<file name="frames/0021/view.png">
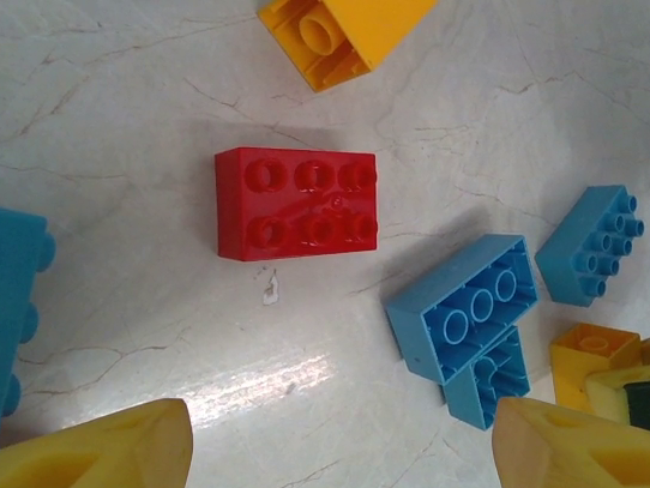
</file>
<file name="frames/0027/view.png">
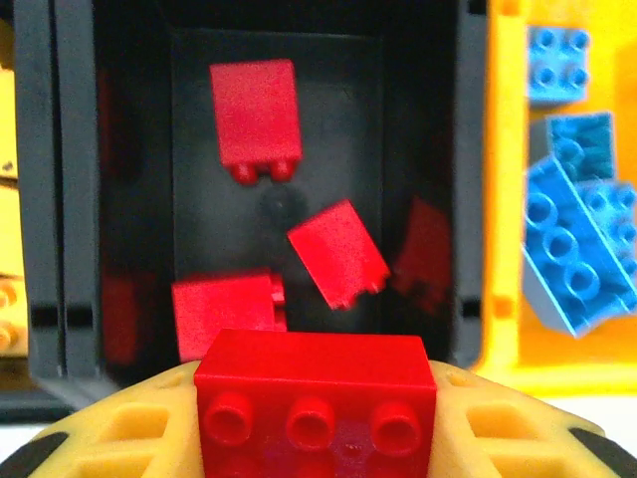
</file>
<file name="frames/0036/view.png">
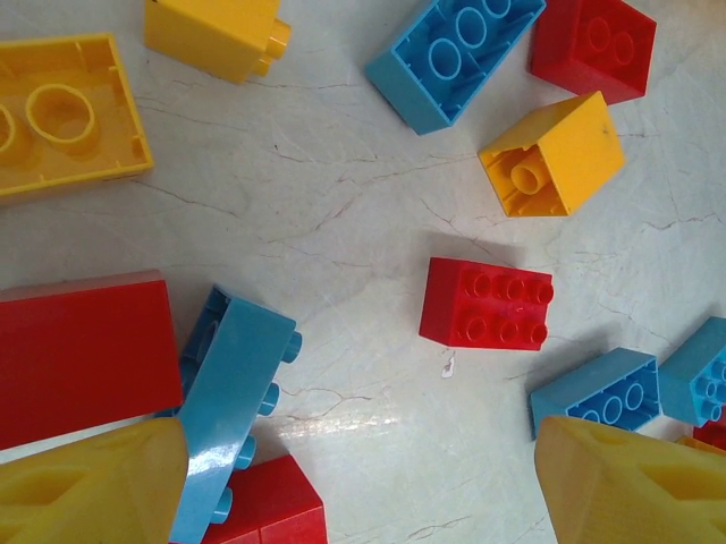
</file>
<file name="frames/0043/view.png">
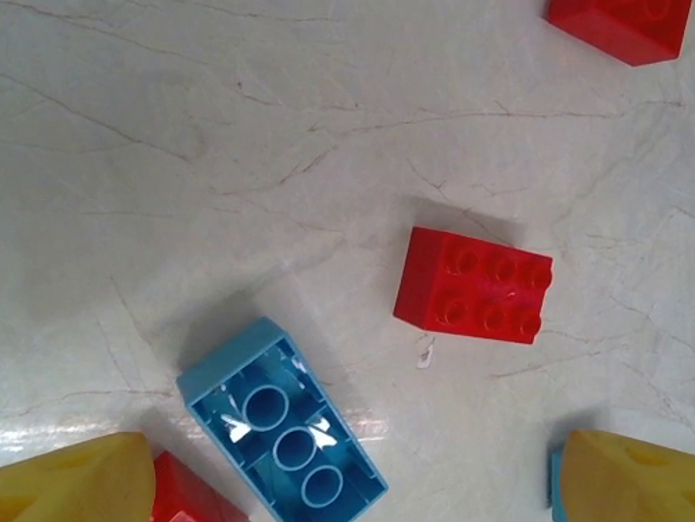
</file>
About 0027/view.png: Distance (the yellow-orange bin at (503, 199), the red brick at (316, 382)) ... 82 millimeters
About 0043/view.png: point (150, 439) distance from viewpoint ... 158 millimeters
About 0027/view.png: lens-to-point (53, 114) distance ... 102 millimeters
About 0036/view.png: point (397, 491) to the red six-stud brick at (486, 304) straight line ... 84 millimeters
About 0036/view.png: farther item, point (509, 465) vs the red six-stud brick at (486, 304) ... Point (509, 465)
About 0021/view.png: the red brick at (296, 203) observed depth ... 139 millimeters
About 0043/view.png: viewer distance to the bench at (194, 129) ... 151 millimeters
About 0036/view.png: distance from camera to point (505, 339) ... 169 millimeters
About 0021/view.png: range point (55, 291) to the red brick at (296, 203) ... 68 millimeters
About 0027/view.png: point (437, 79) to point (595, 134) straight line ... 104 millimeters
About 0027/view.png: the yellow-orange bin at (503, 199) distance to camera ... 114 millimeters
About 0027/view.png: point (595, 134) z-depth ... 179 millimeters
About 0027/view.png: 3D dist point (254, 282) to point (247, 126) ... 60 millimeters
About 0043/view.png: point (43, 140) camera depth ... 136 millimeters
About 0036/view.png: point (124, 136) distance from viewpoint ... 117 millimeters
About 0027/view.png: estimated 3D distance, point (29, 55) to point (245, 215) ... 99 millimeters
